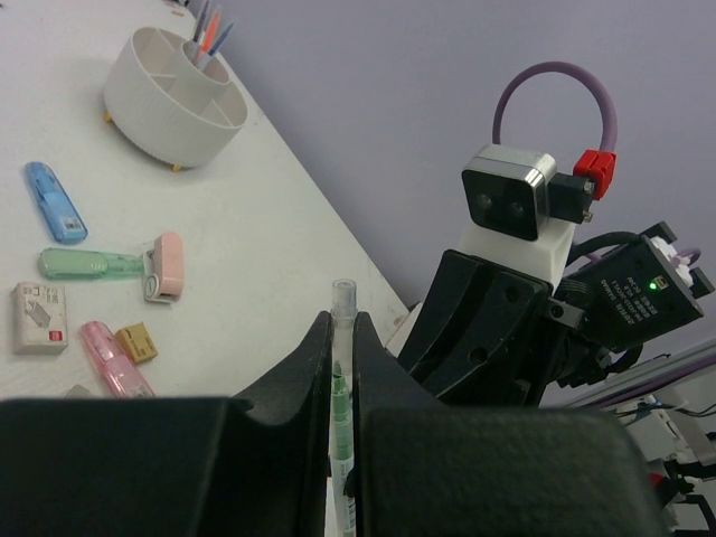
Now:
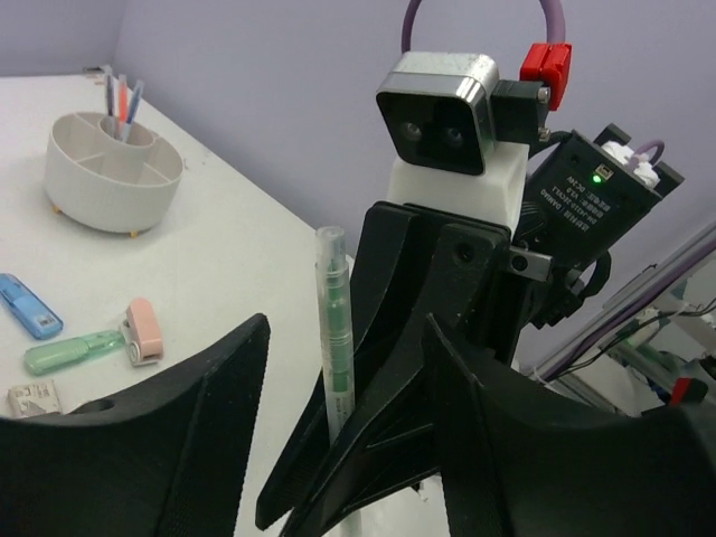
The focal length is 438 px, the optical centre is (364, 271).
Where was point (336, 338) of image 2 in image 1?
moved
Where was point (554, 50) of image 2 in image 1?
moved
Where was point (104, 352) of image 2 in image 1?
[120, 276]
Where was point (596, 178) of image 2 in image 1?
moved
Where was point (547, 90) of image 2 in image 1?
moved
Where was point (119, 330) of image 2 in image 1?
[140, 258]
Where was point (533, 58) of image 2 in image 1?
moved
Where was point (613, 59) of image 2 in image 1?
[691, 145]
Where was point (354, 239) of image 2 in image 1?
[378, 244]
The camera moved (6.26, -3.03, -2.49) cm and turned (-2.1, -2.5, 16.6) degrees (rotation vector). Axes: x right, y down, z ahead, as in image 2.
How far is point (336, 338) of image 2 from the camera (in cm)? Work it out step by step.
Same point in image 1: it moved, so can't triangulate
Depth by eye ≈ 13.7 cm
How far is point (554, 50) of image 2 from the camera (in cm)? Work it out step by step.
Same point in image 1: it moved, so can't triangulate
Depth by eye ≈ 15.7 cm
